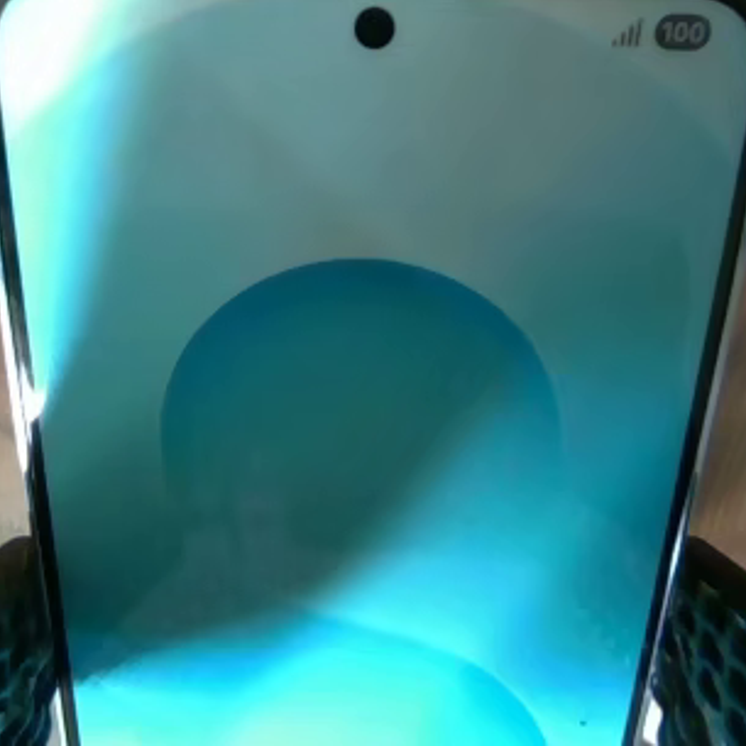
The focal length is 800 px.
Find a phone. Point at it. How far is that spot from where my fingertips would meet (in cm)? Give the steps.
Where the fingertips would meet: at (336, 588), depth ≈ 9.5 cm
Phone: at (373, 179), depth ≈ 7.5 cm
Ahead = object depth − fingertip depth = 7.5 − 9.5 = -2.0 cm
Right of the fingertips ≈ 0.4 cm
Down from the fingertips ≈ -4.6 cm
Straight-line distance = √(ahead² + right² + down²) = √((-2.0)² + 0.4² + (-4.6)²) = 5.0 cm
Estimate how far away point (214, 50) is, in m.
0.071
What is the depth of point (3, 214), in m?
0.077
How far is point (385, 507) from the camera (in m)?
0.086
